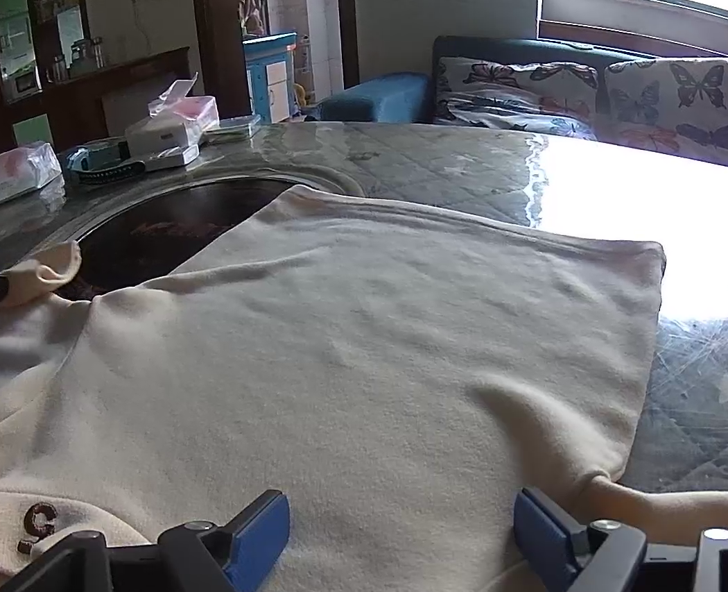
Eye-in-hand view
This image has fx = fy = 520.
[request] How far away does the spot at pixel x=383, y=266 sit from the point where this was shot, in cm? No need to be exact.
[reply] ~29 cm.
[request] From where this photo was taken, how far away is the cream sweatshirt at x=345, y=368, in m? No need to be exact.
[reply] ~0.22 m.
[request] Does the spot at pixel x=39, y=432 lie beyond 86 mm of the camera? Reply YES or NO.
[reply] YES.
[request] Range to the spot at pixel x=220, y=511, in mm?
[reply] ~159 mm.
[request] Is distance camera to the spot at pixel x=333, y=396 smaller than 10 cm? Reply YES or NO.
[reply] NO.
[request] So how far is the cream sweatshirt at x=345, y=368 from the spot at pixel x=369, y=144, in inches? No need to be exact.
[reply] ~16 in.
